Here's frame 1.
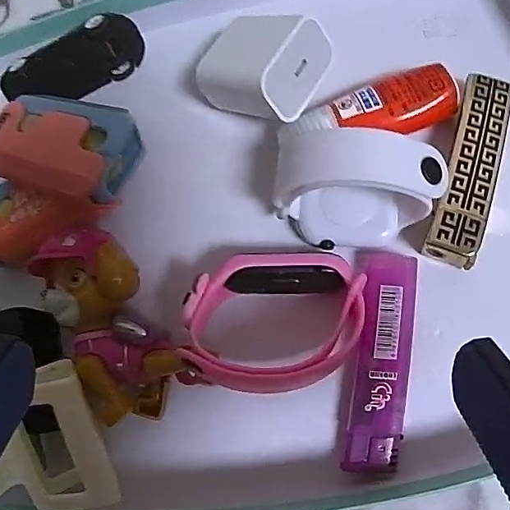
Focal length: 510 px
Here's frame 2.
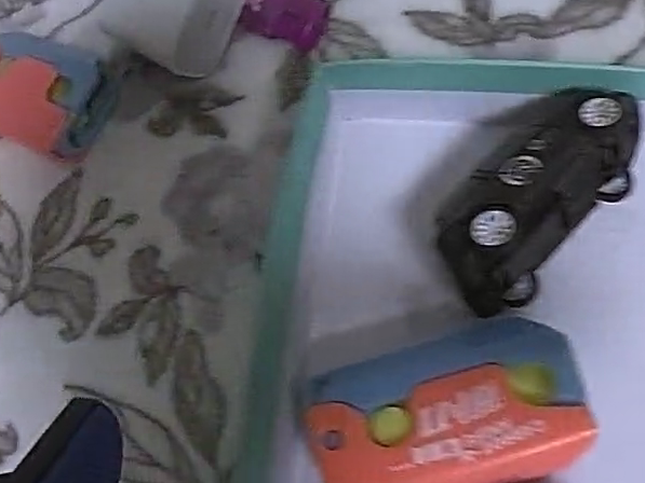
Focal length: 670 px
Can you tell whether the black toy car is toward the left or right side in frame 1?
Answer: Left.
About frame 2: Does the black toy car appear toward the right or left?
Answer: Right.
